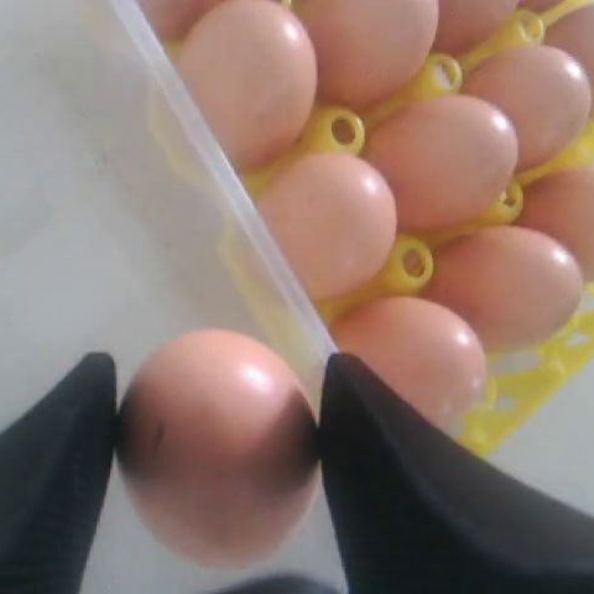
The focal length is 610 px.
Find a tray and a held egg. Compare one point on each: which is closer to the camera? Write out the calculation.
Tray: at (416, 262), depth: about 20.0 cm
Held egg: at (217, 447), depth: about 11.0 cm
Depths: 11.0 < 20.0
Answer: held egg
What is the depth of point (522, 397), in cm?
21.1
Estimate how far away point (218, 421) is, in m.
0.111
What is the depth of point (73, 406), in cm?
9.2
